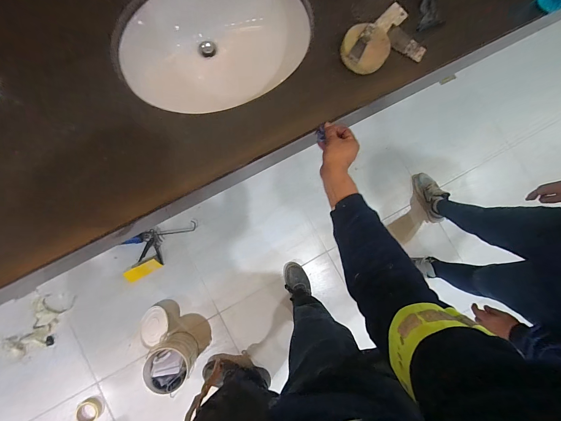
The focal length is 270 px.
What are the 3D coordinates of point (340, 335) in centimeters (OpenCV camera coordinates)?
(15.0, 31.2, 66.8)

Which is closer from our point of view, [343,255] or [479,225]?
[343,255]

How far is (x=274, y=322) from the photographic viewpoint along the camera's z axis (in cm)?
134.3

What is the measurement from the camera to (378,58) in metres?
0.584

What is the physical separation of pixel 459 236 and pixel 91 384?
75.18 inches

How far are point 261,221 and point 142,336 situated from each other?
0.774 m

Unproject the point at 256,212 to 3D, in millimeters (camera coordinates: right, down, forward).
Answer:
(-121, 12, 1340)

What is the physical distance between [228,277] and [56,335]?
825 mm

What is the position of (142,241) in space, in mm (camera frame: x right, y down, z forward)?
(-670, 152, 1297)

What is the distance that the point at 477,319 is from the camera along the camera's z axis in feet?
2.488

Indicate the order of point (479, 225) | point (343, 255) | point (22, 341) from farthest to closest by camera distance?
point (22, 341)
point (479, 225)
point (343, 255)

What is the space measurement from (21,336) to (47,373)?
206 millimetres

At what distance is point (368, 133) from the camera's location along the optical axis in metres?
1.384

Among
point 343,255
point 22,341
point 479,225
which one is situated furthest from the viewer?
point 22,341

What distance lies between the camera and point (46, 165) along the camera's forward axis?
659 mm

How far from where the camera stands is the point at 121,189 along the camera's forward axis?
835mm

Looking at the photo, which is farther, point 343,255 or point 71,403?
point 71,403

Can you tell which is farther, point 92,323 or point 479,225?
point 92,323

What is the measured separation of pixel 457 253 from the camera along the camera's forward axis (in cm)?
140.5

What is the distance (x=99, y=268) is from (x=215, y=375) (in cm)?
74.1

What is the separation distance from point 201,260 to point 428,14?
4.113ft

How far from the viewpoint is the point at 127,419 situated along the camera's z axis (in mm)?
1229

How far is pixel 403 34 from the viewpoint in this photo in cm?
60.2
